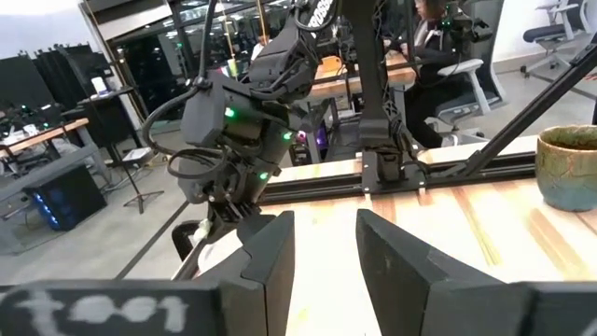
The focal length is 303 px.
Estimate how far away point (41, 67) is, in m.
3.399
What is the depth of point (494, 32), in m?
1.558
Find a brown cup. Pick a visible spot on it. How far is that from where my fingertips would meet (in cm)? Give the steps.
Where the fingertips would meet: at (328, 223), depth ≈ 11.0 cm
Brown cup: at (569, 168), depth ≈ 42.5 cm
Ahead = object depth - fingertip depth = 42.5 - 11.0 = 31.5 cm
Right of the fingertips ≈ 37.3 cm
Down from the fingertips ≈ -2.3 cm
Straight-line distance = √(ahead² + right² + down²) = √(31.5² + 37.3² + (-2.3)²) = 48.9 cm
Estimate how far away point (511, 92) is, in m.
3.316
